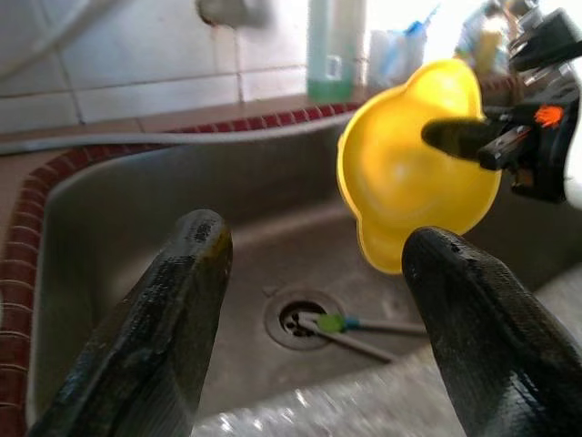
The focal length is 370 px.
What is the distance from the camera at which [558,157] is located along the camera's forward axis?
0.195 m

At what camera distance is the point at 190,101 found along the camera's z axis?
0.451 m

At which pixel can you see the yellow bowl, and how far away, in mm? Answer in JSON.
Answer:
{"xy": [413, 173], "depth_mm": 284}

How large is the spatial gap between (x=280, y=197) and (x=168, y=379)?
0.413 m

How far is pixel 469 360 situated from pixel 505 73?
69.7 centimetres

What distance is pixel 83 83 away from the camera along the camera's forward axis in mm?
388

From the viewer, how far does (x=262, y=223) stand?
47.3 cm

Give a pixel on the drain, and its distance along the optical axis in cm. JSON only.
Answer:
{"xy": [289, 323], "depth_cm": 38.5}

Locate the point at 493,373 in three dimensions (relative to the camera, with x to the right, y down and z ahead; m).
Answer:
(0.035, 0.027, 0.064)

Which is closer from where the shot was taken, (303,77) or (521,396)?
(521,396)

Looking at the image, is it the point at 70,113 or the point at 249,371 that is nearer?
the point at 249,371

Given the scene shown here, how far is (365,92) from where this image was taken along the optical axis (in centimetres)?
51.8

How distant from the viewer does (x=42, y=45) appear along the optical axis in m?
0.355

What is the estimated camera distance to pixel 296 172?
1.507ft

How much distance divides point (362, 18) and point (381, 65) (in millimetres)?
76

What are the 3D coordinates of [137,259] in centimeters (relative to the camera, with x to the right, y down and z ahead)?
(-17.0, 4.5, 39.9)

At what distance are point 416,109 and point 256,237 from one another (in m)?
0.263

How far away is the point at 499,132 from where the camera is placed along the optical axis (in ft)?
0.699

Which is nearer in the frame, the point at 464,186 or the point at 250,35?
the point at 464,186
